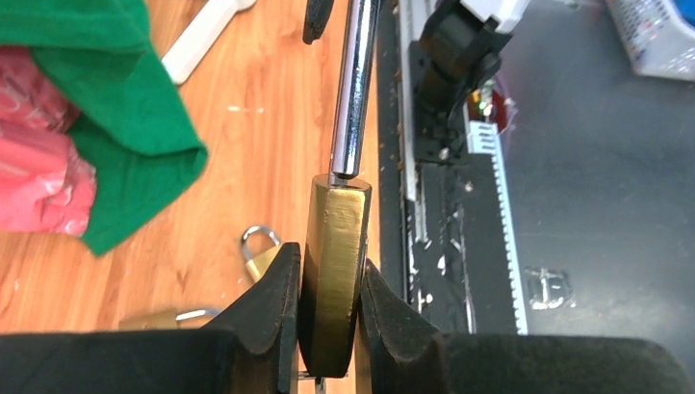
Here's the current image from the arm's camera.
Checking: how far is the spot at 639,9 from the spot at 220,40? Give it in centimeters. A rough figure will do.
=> 61 cm
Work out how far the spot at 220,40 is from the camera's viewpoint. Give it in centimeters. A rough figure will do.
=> 55 cm
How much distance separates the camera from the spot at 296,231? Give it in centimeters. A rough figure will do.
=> 45 cm
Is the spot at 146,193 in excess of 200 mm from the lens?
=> Yes
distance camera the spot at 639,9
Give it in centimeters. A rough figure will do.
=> 63 cm
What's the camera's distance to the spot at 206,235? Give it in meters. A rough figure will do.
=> 0.43 m
